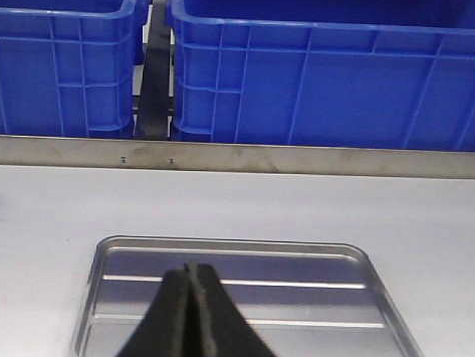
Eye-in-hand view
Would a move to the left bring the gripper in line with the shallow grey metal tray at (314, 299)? nope
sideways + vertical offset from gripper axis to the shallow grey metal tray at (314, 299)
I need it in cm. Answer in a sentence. It's 10cm right and 16cm down in the gripper's frame.
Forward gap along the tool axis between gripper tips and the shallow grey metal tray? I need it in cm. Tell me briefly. Something like 23cm.
